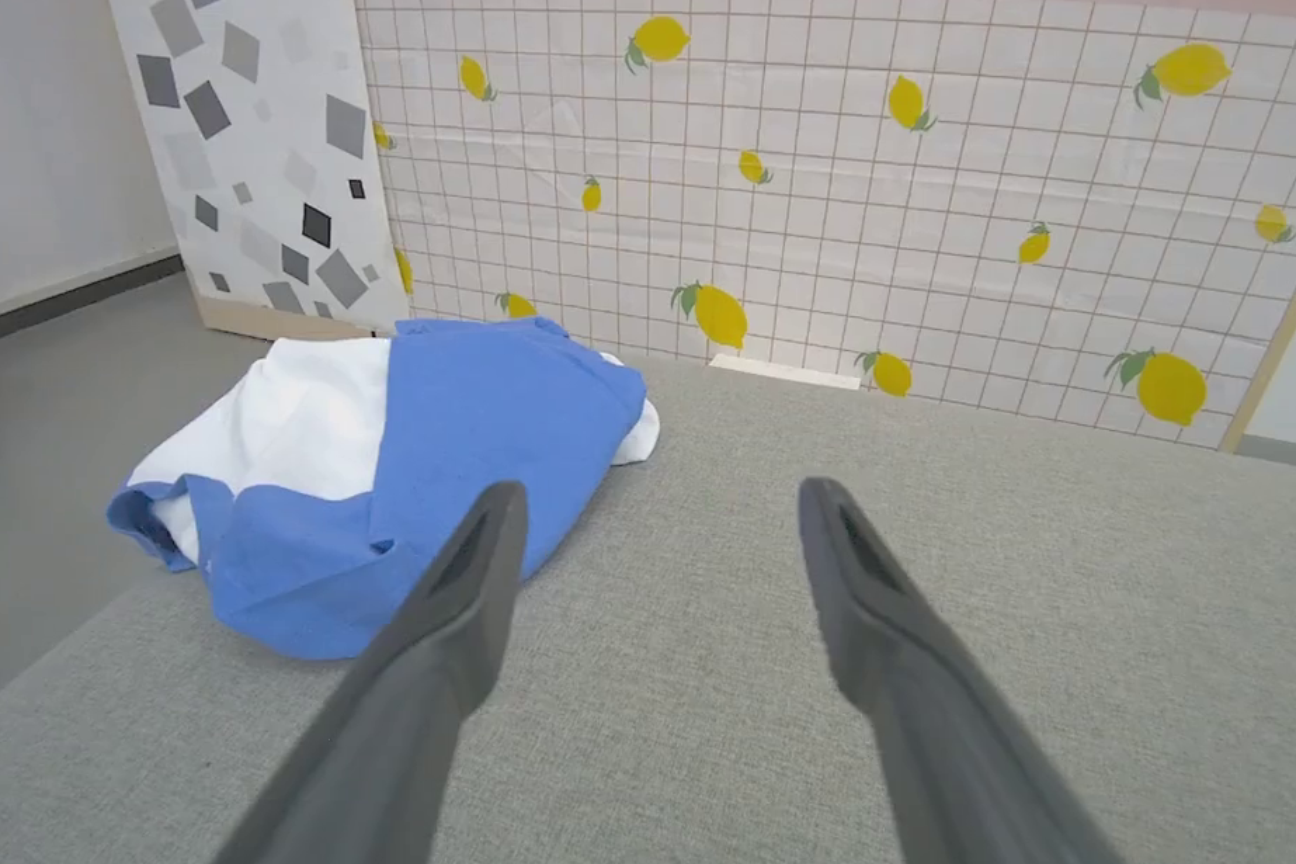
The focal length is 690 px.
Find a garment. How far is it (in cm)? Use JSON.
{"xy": [309, 489], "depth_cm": 31.6}
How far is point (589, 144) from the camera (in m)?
0.97
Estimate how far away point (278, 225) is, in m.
1.25
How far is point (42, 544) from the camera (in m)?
0.92
